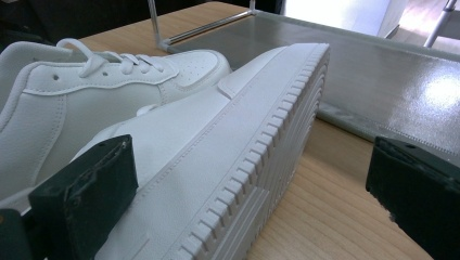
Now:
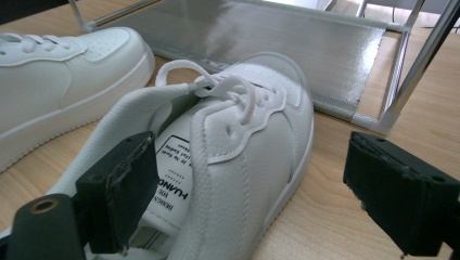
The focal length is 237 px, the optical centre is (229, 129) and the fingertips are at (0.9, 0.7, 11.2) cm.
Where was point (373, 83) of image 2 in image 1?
out of view
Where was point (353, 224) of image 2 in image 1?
out of view
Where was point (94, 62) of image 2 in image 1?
[184, 87]
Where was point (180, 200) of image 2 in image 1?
out of view
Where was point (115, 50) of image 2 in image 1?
[204, 75]
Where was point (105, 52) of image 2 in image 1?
[195, 77]
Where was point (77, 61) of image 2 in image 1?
[169, 85]
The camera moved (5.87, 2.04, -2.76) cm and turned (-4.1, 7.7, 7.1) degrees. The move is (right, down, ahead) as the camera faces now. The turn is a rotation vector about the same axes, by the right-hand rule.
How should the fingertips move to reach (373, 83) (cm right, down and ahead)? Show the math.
Match in image 1: out of view, so can't triangulate
Estimated depth ≈ 28.6 cm
Right of the camera ≈ 17.6 cm
Down from the camera ≈ -5.6 cm
Offset = (right, down, depth) - fingertips = (17.6, -5.6, 28.6) - (0.9, 0.7, 11.2) = (16.7, -6.3, 17.4) cm
Between the fingers? no
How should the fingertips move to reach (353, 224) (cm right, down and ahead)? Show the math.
Match in image 1: out of view, so can't triangulate
Estimated depth ≈ 17.1 cm
Right of the camera ≈ 9.0 cm
Down from the camera ≈ 7.0 cm
Offset = (right, down, depth) - fingertips = (9.0, 7.0, 17.1) - (0.9, 0.7, 11.2) = (8.1, 6.3, 5.9) cm
Between the fingers? no
